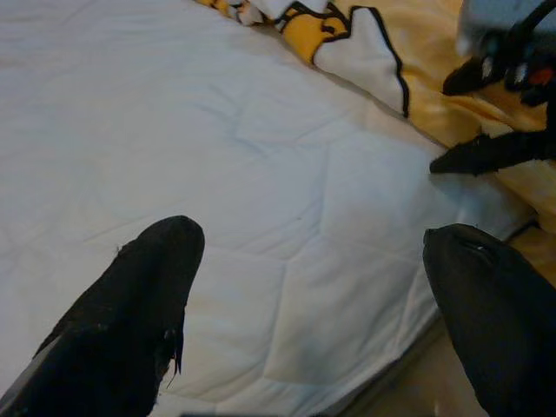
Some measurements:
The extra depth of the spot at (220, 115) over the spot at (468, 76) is 3.5 inches.
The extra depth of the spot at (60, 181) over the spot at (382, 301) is 2.9 inches.
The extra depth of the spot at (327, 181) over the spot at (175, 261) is 8.5 inches.
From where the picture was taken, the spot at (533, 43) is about 7.9 inches away.
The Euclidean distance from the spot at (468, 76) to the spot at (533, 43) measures 2.9 inches.
